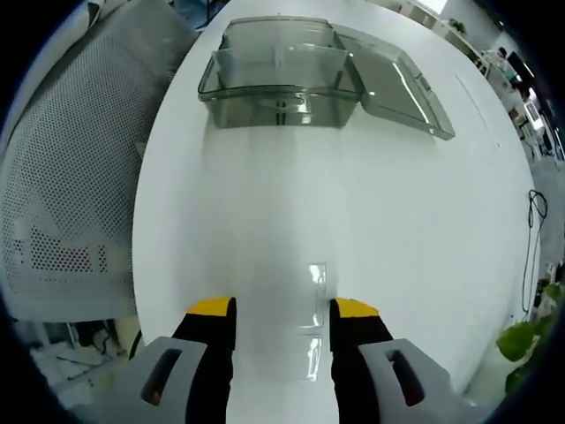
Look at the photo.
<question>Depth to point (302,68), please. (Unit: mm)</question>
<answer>157 mm</answer>
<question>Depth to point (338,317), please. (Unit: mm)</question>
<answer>79 mm</answer>
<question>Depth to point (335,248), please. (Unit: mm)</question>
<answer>125 mm</answer>
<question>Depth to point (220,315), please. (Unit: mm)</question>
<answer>82 mm</answer>
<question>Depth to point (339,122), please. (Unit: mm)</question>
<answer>132 mm</answer>
